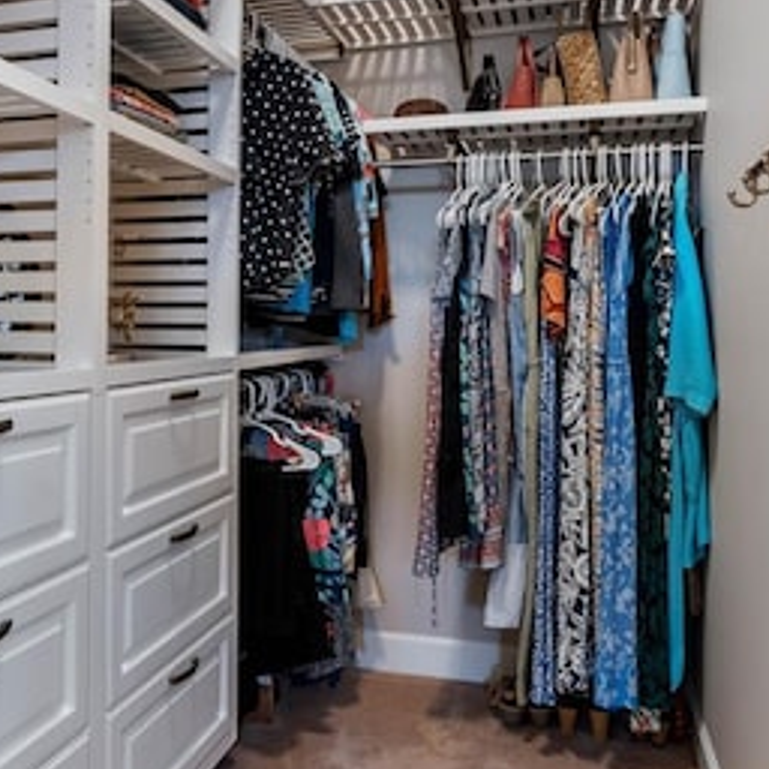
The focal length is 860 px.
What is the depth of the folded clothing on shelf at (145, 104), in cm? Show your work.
Opposite edges: (109, 89), (180, 121)
True size ≈ 15.9 cm
Size in the image = √((180 - 109)² + (121 - 89)²) = 78 px
Distance from the camera = focal length · true size / size in the image = 860 · 15.9 / 78 = 175.3 cm
